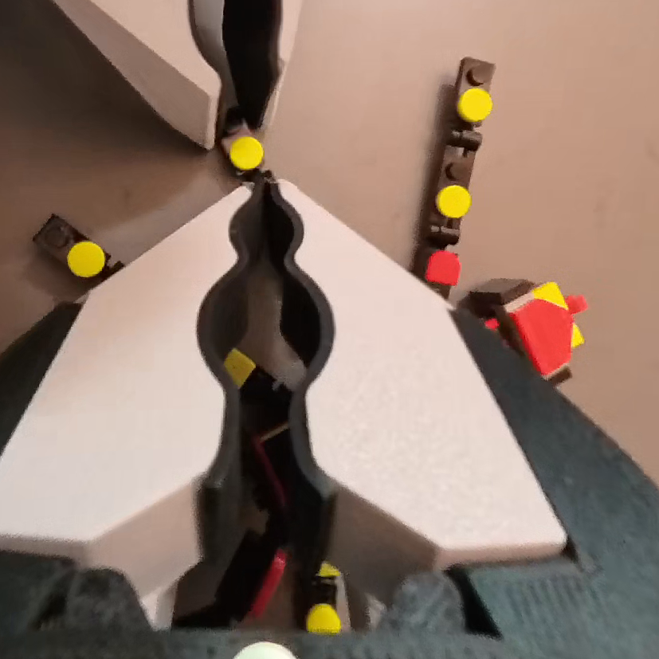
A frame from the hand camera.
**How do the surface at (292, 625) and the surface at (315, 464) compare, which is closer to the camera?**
surface at (315, 464)

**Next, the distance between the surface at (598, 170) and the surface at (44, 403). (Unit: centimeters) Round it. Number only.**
16

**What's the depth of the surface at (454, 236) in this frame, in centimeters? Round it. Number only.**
16

